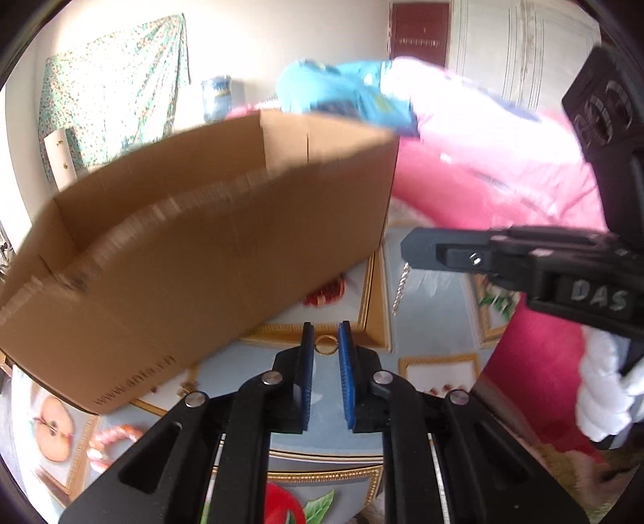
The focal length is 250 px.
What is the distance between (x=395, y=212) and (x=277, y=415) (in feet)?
0.833

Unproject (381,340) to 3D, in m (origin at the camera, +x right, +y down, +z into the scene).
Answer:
(0.043, 0.049, 0.173)

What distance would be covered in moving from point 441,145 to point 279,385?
528 millimetres

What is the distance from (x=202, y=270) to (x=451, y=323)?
17.9 centimetres

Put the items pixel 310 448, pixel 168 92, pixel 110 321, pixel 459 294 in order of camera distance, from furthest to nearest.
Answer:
pixel 168 92
pixel 459 294
pixel 310 448
pixel 110 321

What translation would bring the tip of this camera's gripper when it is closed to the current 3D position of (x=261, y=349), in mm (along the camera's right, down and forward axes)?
(-43, 19, 36)

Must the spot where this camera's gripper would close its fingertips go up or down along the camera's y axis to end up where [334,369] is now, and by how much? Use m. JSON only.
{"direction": "down", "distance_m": 0.030}

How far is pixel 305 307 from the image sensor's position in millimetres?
193

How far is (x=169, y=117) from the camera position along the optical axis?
4.475ft

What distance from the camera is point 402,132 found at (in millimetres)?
484

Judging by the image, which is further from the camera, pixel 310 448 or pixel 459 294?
pixel 459 294

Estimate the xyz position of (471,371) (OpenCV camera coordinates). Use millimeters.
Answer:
(110, 72, 150)

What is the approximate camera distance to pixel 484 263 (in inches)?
3.50

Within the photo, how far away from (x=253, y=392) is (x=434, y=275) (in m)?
0.188

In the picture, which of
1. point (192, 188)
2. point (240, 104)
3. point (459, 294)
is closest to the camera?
point (459, 294)

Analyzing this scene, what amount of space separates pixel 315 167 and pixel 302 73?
0.498 m

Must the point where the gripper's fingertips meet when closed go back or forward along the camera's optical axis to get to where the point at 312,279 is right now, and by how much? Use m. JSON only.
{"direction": "forward", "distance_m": 0.050}

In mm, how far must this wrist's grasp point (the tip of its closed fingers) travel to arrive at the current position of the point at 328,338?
45

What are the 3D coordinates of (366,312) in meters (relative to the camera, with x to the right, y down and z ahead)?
(0.034, 0.031, 0.189)

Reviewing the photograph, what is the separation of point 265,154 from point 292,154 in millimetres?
51

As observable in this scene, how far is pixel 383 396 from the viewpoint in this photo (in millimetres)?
72

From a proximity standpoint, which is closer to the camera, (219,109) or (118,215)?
(118,215)

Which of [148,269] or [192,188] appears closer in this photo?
[148,269]

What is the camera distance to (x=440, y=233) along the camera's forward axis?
107 millimetres

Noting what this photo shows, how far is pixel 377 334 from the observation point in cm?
17.6

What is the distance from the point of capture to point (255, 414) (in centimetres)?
6.2

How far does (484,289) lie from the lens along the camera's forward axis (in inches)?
7.57
